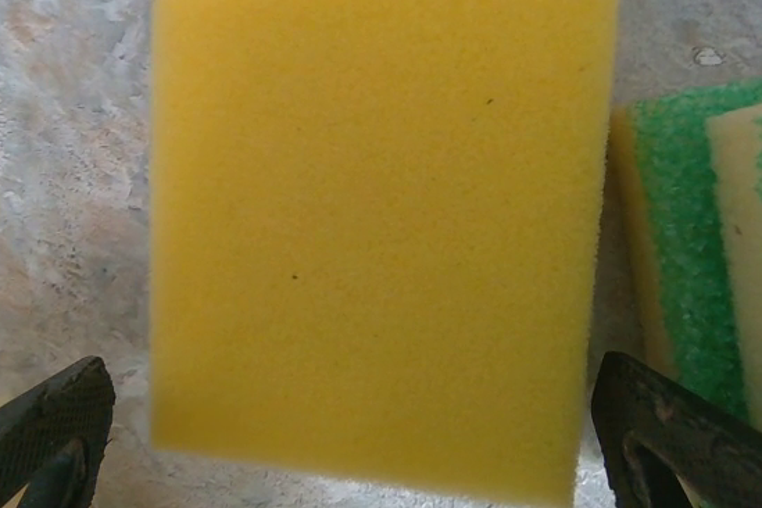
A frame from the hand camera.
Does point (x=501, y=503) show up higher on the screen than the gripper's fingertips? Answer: No
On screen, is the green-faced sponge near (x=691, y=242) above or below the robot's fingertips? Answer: Above
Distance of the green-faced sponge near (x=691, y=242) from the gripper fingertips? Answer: Approx. 5.8cm
